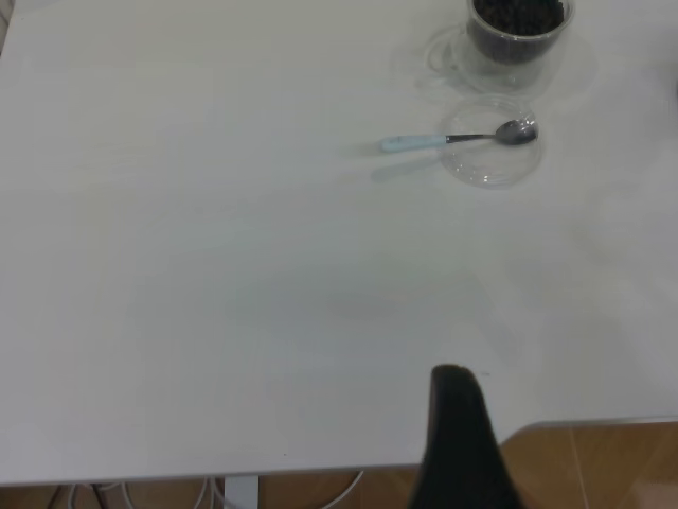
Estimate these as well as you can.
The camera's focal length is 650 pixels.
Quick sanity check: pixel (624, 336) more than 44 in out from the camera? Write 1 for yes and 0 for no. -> 0
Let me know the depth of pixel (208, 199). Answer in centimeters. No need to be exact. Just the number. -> 53
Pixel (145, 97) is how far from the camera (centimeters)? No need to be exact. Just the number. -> 58
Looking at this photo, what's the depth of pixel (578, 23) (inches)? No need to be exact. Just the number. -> 24
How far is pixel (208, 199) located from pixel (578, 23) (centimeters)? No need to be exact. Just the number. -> 38
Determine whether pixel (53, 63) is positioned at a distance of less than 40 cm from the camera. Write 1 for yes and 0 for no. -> 0
